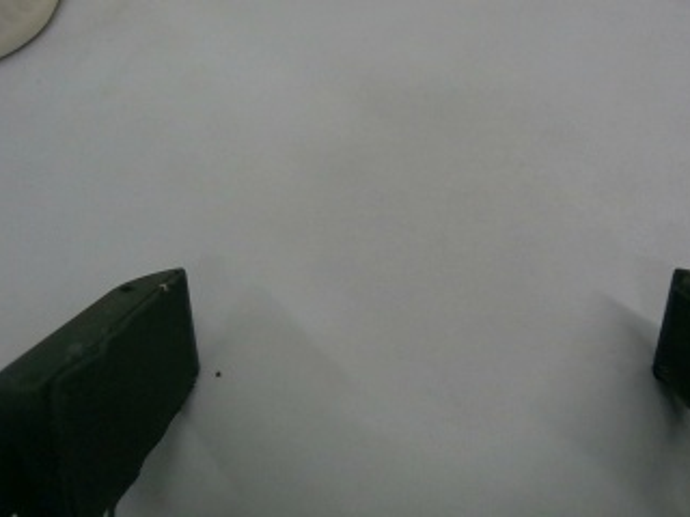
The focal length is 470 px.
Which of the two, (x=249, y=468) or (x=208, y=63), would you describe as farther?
(x=208, y=63)

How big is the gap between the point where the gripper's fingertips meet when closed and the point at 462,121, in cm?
4.6

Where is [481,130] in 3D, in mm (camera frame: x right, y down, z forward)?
(36, -34, 120)

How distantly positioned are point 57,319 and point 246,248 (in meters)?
0.042

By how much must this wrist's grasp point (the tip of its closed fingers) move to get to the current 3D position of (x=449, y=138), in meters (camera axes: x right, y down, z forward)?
(0.009, -0.037, 0.008)

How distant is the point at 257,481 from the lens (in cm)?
8.8

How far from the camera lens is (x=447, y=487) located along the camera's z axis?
8.5 cm

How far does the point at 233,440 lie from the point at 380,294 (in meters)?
0.041

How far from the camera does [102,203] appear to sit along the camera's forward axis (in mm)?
118

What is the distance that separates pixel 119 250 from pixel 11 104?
0.061m

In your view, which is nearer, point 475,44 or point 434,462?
point 434,462

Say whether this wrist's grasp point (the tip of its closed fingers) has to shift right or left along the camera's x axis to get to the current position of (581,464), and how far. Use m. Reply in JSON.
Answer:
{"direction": "right", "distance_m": 0.026}

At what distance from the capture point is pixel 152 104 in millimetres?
132

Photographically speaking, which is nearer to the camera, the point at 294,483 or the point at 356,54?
the point at 294,483

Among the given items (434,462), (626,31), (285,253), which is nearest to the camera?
(434,462)

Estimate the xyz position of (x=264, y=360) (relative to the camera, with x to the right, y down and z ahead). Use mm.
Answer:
(-16, 21, 98)

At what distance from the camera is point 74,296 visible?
0.108 metres

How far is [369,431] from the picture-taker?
0.297 feet

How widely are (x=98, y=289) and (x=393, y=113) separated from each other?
8.3 cm

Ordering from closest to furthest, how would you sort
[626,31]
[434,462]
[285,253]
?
1. [434,462]
2. [285,253]
3. [626,31]

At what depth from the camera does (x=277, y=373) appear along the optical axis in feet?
0.318

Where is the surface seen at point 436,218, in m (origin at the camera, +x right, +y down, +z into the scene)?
(0.022, -0.009, 0.110)

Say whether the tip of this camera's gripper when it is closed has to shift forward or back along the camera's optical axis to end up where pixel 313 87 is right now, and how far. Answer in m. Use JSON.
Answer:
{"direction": "forward", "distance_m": 0.019}

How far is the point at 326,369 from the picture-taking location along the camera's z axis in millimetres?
96

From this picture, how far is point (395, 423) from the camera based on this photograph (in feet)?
0.298

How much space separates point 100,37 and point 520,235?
13.4 centimetres

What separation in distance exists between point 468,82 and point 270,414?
9.9 centimetres
